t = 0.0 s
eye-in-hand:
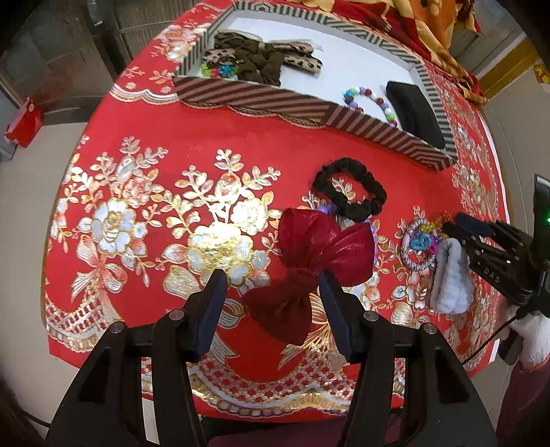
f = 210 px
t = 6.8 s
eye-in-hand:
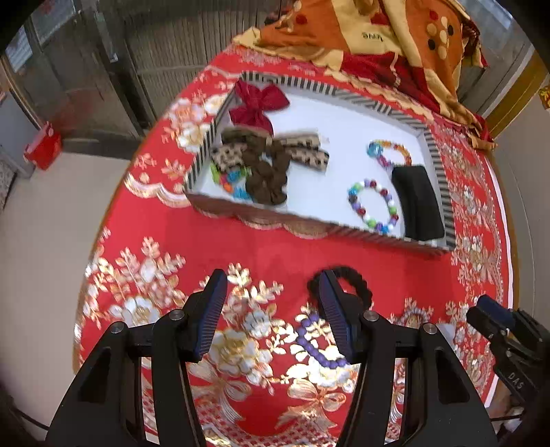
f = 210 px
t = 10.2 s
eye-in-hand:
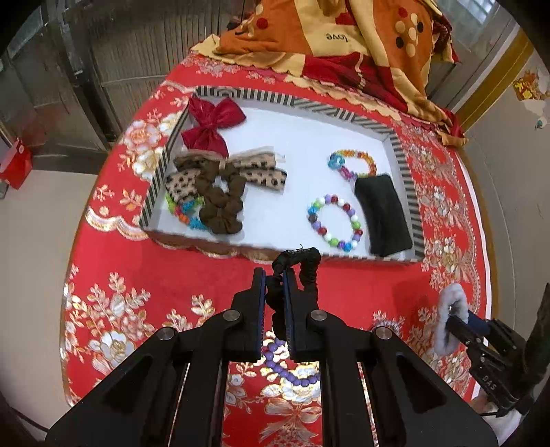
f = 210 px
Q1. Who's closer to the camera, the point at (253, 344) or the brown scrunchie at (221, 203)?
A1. point at (253, 344)

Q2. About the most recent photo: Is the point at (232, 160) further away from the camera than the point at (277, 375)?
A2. Yes.

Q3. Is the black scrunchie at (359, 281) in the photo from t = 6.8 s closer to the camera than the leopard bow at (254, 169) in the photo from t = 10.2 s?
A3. Yes.

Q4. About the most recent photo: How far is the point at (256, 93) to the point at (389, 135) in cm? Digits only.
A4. 23.4

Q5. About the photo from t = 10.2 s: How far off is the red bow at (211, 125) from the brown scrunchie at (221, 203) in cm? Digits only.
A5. 12.4

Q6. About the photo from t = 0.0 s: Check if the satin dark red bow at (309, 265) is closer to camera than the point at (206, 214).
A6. Yes.

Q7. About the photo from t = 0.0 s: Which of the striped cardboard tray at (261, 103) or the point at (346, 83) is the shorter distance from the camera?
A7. striped cardboard tray at (261, 103)

